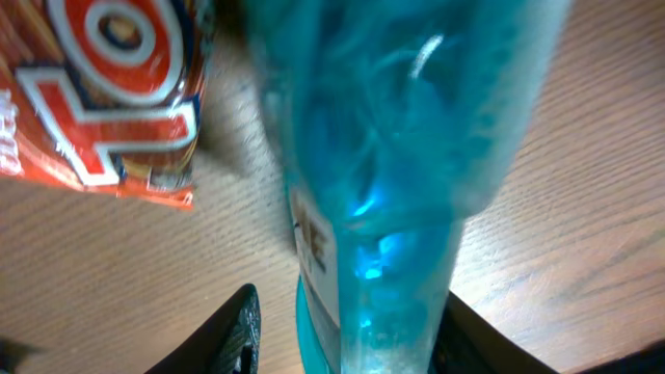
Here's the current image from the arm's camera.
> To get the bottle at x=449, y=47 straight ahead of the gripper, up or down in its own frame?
up
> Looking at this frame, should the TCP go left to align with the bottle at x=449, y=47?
no
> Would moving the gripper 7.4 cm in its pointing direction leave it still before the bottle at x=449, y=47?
no
